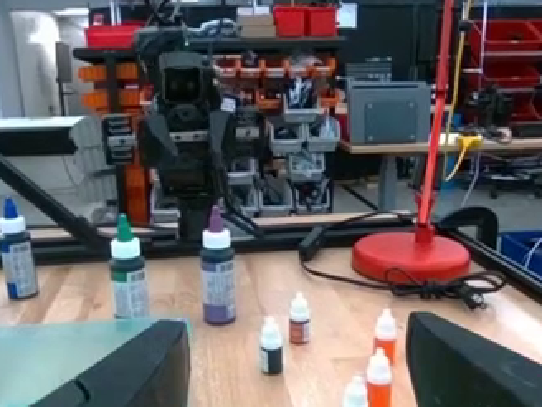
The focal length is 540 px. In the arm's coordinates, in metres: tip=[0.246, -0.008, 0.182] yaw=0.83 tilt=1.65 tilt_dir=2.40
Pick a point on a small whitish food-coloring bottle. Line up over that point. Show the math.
Small whitish food-coloring bottle: pixel (354, 401)
Where the gripper would land: below the image
Gap right in the image: about 0.053 m
Gap up in the image: about 0.214 m
Image right, in the arm's axes = (cos(yaw), sin(yaw)) = (cos(0.83), sin(0.83)) = (0.675, 0.738)
Image up, in the arm's axes = (-sin(yaw), cos(yaw)) = (-0.738, 0.675)
Move = gap right * image right + gap up * image up = 0.053 * (0.675, 0.738) + 0.214 * (-0.738, 0.675) = (-0.122, 0.184) m
Goal = tip + move = (0.246, -0.008) + (-0.122, 0.184) = (0.124, 0.176) m
Distance to move = sqrt((-0.122)^2 + 0.184^2) = 0.221 m
Lined up already (within 0.02 m)? 0.221 >= 0.02, so no
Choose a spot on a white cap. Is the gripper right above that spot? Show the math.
White cap: pixel (380, 373)
Where the gripper would land: below the image
Gap right in the image: about 0.079 m
Gap up in the image: about 0.253 m
Image right, in the arm's axes = (cos(yaw), sin(yaw)) = (cos(0.83), sin(0.83)) = (0.675, 0.738)
Image up, in the arm's axes = (-sin(yaw), cos(yaw)) = (-0.738, 0.675)
Move = gap right * image right + gap up * image up = 0.079 * (0.675, 0.738) + 0.253 * (-0.738, 0.675) = (-0.133, 0.229) m
Goal = tip + move = (0.246, -0.008) + (-0.133, 0.229) = (0.113, 0.221) m
Distance to move = sqrt((-0.133)^2 + 0.229^2) = 0.265 m
Lined up (within 0.02 m)? 0.265 >= 0.02, so no
